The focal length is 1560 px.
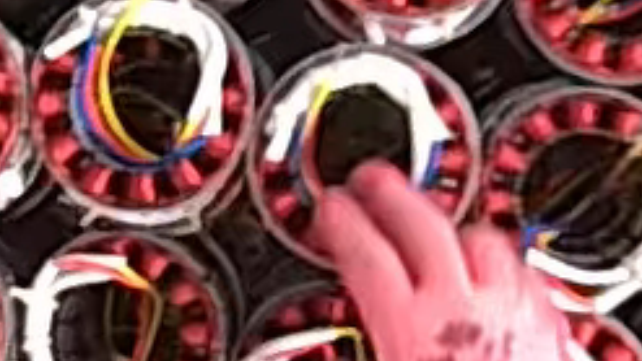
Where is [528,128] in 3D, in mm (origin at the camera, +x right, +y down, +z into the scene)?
(85, -21, 656)

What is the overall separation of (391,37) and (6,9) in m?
0.163

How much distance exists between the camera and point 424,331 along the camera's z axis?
1.772 ft

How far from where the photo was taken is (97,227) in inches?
25.30

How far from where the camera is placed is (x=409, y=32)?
62.9 cm

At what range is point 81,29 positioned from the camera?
1.920 ft

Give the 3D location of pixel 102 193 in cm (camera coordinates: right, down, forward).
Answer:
(-8.5, 0.5, 60.4)

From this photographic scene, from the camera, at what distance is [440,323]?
54.0 cm

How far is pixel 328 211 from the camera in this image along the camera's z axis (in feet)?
1.895

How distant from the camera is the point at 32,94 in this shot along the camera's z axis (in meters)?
0.599

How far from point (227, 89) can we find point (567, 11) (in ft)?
0.497

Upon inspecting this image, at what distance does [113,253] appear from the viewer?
641 millimetres

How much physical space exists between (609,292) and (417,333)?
13.0 centimetres

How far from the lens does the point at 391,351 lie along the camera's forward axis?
0.543m

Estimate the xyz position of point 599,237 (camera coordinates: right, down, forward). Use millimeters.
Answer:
(121, 25, 697)

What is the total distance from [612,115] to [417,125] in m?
0.101
